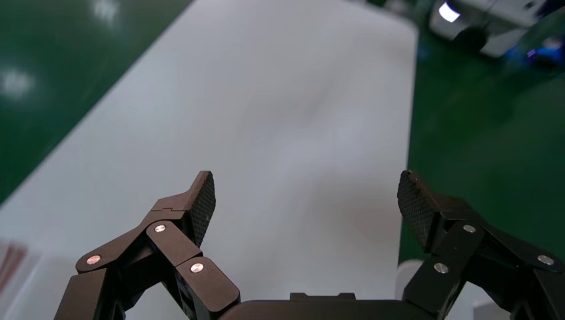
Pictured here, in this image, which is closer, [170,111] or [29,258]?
[29,258]

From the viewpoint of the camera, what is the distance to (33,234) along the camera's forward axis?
1.201 ft

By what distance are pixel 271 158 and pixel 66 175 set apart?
30.8cm

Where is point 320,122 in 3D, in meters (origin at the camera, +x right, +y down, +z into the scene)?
(0.077, -0.084, 0.594)

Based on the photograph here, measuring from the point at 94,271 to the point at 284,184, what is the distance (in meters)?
0.417

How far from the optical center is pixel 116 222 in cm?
40.1

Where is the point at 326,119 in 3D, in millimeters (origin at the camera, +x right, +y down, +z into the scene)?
(89, -92, 603)

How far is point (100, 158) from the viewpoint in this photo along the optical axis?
0.432 metres

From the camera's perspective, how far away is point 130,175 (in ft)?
1.427

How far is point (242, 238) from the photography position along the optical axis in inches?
17.10

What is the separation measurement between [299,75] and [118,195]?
428 millimetres

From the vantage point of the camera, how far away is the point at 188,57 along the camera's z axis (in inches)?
22.39

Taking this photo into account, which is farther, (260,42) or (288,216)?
(260,42)

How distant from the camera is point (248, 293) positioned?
1.316 feet

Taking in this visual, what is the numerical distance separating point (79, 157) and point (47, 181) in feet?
0.164

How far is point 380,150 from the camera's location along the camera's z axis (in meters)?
0.600

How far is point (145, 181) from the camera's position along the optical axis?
1.436 feet

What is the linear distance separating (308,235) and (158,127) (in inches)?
12.01

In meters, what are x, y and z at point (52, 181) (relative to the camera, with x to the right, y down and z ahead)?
(-0.319, 0.025, 0.398)

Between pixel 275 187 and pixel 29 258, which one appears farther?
pixel 275 187

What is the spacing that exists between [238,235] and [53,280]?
0.762 ft
